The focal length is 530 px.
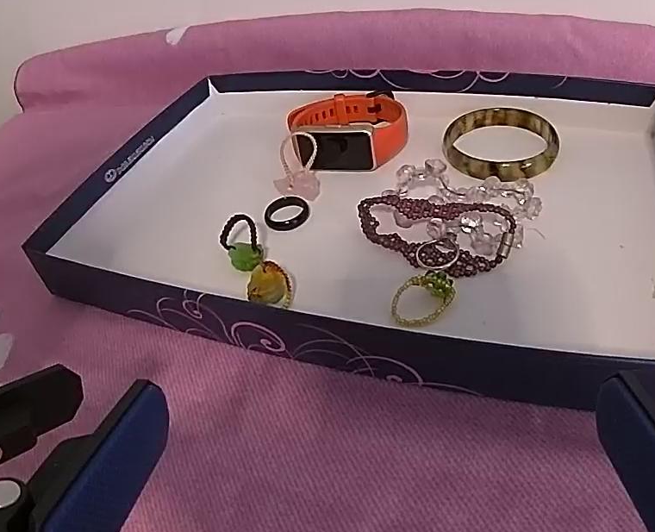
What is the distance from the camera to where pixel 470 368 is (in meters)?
0.156

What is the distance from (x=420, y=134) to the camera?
286 mm

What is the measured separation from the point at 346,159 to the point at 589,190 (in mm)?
124

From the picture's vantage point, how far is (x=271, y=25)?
391 millimetres

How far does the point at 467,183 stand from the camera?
24.8 cm

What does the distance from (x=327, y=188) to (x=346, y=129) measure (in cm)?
3.1

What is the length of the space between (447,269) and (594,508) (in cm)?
11.1

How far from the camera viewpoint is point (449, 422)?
0.535ft

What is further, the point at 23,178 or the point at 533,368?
the point at 23,178

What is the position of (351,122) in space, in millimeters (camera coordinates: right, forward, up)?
(14, 313, 87)

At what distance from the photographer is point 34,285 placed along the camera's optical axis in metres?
0.262

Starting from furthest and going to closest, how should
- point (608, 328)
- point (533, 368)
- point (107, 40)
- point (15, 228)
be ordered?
point (107, 40) → point (15, 228) → point (608, 328) → point (533, 368)

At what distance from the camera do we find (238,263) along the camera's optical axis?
0.768ft

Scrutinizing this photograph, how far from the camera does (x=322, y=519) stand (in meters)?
0.148

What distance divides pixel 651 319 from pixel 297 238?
0.157 metres

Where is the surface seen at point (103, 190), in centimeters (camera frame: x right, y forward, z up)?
(-12.8, 28.0, 4.1)

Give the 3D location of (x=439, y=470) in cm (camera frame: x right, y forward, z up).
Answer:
(3.3, 15.1, -6.3)

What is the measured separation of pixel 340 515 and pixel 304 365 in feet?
0.199

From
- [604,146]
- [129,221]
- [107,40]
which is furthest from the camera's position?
[107,40]

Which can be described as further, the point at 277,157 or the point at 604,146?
the point at 277,157

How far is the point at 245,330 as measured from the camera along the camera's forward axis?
191 millimetres

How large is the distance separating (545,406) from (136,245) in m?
0.211

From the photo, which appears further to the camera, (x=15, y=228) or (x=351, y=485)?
(x=15, y=228)
